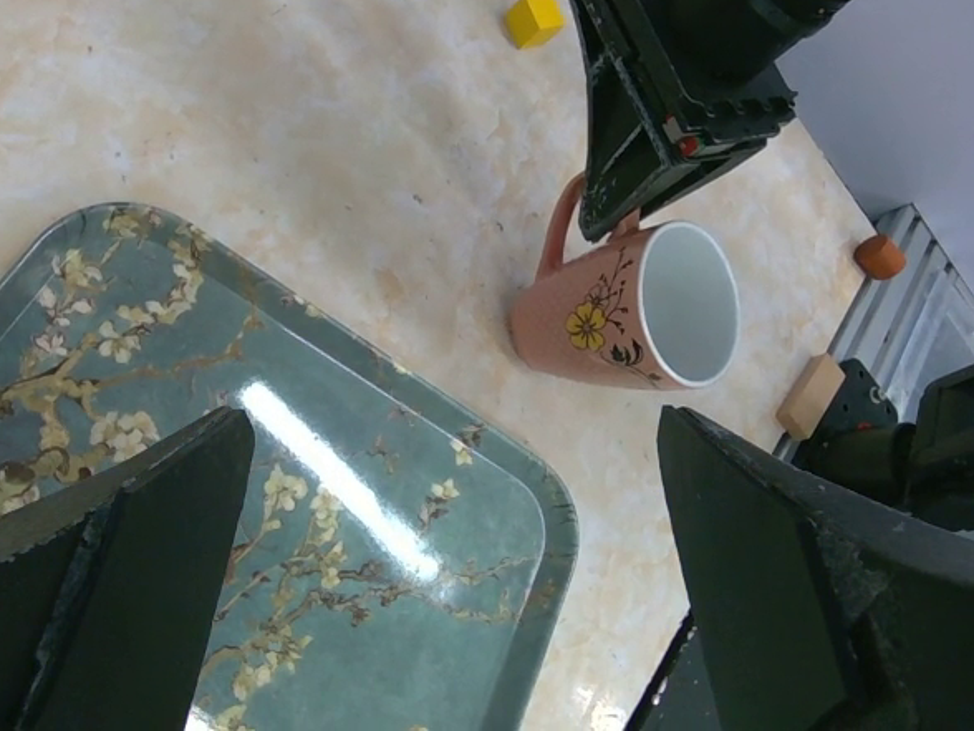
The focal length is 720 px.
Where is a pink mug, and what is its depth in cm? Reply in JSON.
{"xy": [623, 317], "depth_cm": 32.2}
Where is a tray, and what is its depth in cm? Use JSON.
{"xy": [398, 574], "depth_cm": 35.6}
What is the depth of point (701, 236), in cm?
35.4
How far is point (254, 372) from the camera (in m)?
0.343
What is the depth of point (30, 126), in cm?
32.2
